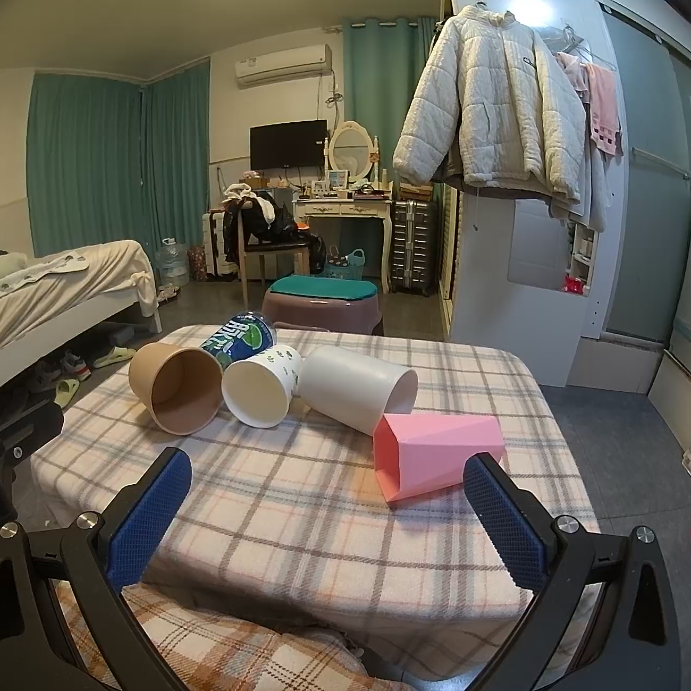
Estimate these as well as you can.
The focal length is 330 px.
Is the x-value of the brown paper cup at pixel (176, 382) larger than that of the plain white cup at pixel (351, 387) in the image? no
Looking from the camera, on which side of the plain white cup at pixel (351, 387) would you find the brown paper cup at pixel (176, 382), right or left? left
